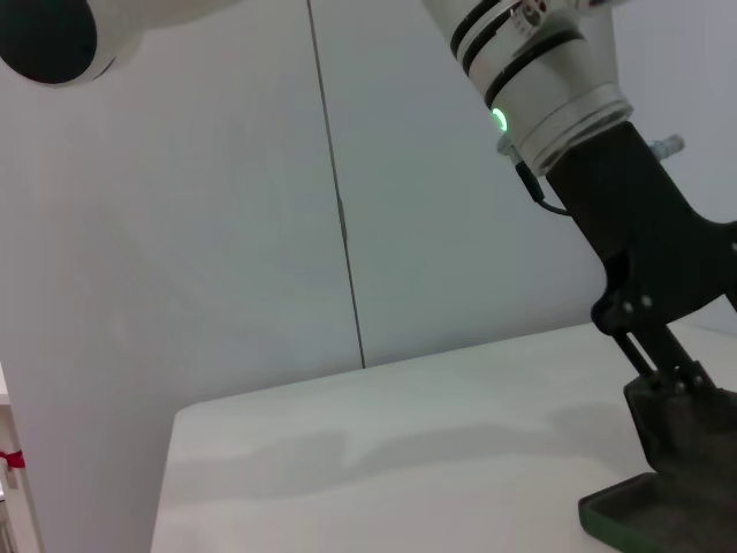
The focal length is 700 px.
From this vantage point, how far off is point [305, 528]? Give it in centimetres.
Around 48.3 centimetres.
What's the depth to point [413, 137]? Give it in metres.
Around 0.829 metres.
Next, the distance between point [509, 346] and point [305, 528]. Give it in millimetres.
Around 438 millimetres.
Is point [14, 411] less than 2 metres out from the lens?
Yes.
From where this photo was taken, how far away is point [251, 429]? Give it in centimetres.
Around 68.3 centimetres.
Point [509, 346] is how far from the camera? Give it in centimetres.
Around 85.6 centimetres.
